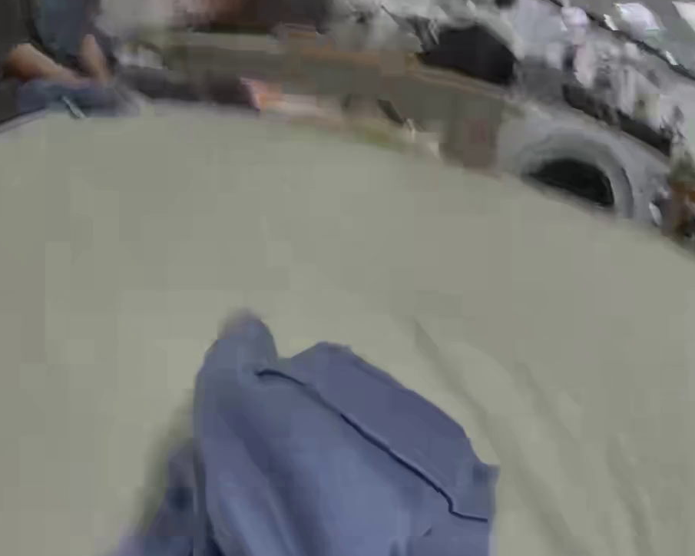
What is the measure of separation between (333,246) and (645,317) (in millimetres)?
376

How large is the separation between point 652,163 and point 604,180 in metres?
0.176

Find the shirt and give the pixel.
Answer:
[322, 484]

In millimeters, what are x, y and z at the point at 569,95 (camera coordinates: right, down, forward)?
(635, -562, 1134)

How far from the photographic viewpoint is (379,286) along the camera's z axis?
1.059ft

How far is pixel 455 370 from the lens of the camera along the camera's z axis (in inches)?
10.19

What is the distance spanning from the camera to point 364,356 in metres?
0.249

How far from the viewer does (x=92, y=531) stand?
0.126 m

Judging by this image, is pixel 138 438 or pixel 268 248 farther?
pixel 268 248

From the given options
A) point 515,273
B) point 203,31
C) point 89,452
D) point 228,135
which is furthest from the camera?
point 203,31

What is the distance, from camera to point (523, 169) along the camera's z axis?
1272 millimetres

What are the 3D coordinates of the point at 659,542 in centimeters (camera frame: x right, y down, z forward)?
(18.6, 13.7, 17.9)

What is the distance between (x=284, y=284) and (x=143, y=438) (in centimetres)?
14.8

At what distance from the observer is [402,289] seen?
326 millimetres

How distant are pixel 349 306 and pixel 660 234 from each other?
1.537 metres

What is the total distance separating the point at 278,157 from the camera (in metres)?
0.563

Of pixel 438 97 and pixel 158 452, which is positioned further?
pixel 438 97

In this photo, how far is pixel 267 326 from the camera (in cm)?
24.0
